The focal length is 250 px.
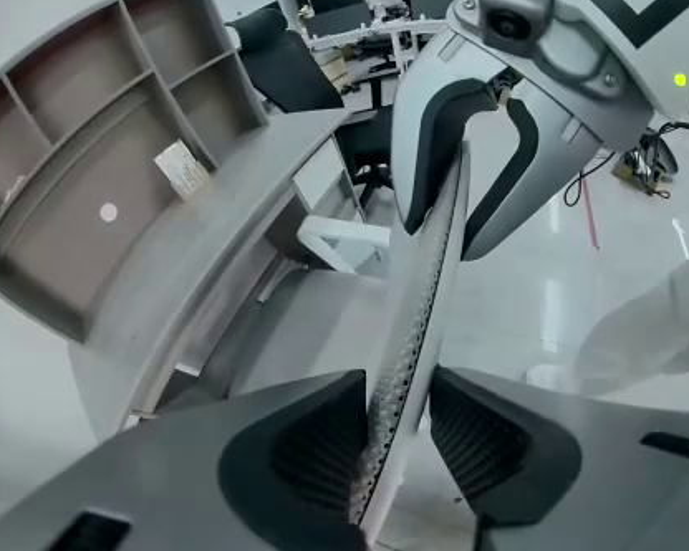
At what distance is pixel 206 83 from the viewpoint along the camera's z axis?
0.673 meters

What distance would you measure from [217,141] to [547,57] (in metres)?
0.988

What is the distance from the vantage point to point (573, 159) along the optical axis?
0.071 m

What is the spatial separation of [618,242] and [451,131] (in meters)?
1.429

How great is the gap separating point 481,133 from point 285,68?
146.7cm

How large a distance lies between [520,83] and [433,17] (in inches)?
100.02

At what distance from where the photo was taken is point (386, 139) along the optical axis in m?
0.963

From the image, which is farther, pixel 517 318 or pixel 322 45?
pixel 322 45

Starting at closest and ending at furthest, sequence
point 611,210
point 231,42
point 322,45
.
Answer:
point 231,42 < point 611,210 < point 322,45

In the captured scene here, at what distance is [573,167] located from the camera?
7.3 centimetres

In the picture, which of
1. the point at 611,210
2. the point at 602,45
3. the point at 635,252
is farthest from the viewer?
the point at 611,210

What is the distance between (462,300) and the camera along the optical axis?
0.959 m

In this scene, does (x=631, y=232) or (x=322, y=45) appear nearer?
(x=631, y=232)

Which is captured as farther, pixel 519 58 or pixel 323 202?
pixel 323 202

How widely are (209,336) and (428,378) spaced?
105.6cm

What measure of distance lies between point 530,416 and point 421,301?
59mm

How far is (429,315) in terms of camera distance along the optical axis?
0.096 m

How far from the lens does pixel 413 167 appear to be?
11.3 cm

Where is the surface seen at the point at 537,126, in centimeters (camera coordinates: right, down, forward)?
(7.9, -6.3, 7.3)

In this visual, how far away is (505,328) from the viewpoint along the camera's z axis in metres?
0.838

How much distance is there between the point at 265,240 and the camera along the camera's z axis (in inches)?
41.88

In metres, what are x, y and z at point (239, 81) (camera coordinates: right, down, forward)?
(-0.388, -0.627, 0.694)

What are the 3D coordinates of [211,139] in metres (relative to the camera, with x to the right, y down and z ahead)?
(-0.480, -0.448, 0.773)
